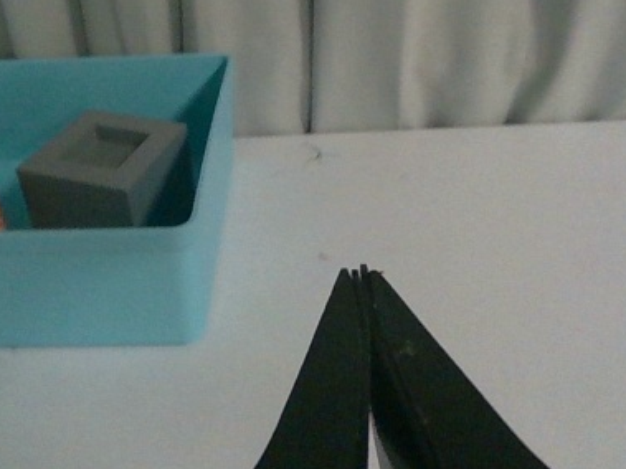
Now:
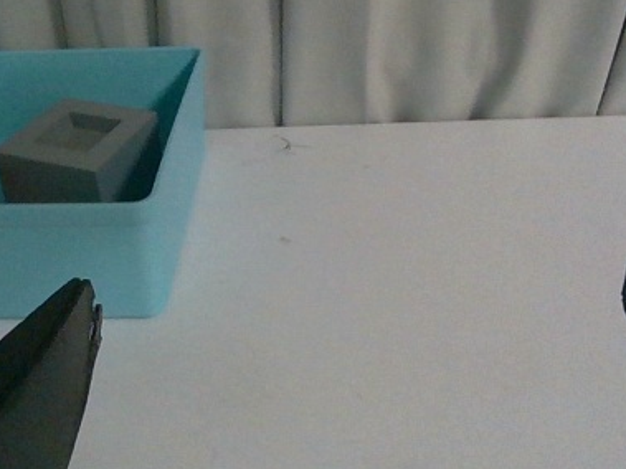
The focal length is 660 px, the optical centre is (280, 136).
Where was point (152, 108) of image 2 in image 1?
[181, 119]
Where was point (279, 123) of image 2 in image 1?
[308, 129]
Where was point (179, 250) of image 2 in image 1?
[213, 270]
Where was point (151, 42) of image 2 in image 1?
[175, 48]
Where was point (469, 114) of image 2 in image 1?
[506, 119]
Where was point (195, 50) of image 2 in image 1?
[223, 57]
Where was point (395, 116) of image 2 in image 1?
[429, 121]
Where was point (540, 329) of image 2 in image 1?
[601, 353]
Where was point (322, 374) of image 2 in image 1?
hidden
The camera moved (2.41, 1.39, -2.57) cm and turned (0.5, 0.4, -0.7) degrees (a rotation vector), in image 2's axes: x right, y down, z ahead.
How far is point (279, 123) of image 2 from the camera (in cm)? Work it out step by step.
In image 1: (308, 129)
Lens distortion: small
Corrected for the turn = (308, 129) rotated by (-0.5, -0.4, 0.7) degrees = (303, 135)
Disparity in x = 303 - 279 = 24 px
Pixels from centre = 303 - 280 = 23 px
Depth = (focal length * move right - pixels from centre * move ahead) / disparity = (660 * 2.41 - 23 * (-2.57)) / 24 = (1590.6 - (-59.11)) / 24 = 1649.71 / 24 = 68.7 cm
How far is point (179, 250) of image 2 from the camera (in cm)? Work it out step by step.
In image 1: (213, 270)
Lens distortion: small
Corrected for the turn = (213, 270) rotated by (-0.5, -0.4, 0.7) degrees = (207, 275)
Disparity in x = 207 - 179 = 28 px
Pixels from centre = 207 - 280 = -73 px
Depth = (focal length * move right - pixels from centre * move ahead) / disparity = (660 * 2.41 - (-73) * (-2.57)) / 28 = (1590.6 - 187.61) / 28 = 1402.99 / 28 = 50.1 cm
